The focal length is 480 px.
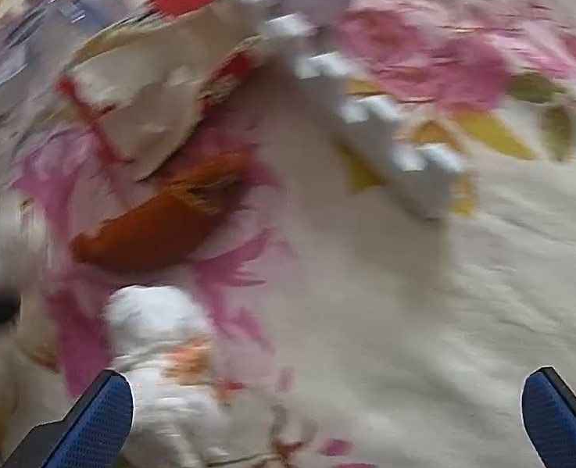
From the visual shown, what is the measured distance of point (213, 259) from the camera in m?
0.183

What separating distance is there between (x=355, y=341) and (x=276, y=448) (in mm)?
45

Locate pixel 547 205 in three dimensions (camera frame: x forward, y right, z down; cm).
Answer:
(15.7, 9.4, -1.1)

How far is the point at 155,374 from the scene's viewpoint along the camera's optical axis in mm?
137

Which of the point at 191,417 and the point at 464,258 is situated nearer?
the point at 191,417

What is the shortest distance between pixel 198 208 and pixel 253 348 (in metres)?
0.054

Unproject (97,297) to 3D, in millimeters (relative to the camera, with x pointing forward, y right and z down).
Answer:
(190, -80, 26)

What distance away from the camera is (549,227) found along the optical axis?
15.4 centimetres

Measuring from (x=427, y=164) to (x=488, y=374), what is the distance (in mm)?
72

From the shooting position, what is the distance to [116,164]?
0.218 metres

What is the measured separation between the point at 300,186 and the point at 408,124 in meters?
0.050

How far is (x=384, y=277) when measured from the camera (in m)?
0.163

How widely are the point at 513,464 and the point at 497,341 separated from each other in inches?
1.64

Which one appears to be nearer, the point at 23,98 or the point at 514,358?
the point at 514,358

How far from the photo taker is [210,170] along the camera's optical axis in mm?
177

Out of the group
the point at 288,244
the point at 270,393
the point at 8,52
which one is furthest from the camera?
the point at 8,52

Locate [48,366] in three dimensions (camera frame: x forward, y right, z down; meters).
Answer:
(0.183, -0.104, 0.055)

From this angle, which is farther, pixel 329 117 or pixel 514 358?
pixel 329 117

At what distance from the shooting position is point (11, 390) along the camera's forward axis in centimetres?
18.3

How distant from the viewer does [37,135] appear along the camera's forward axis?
24.5 centimetres

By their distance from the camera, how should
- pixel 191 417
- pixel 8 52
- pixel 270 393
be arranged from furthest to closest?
pixel 8 52
pixel 270 393
pixel 191 417

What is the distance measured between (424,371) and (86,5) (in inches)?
9.39

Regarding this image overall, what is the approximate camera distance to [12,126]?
256 mm
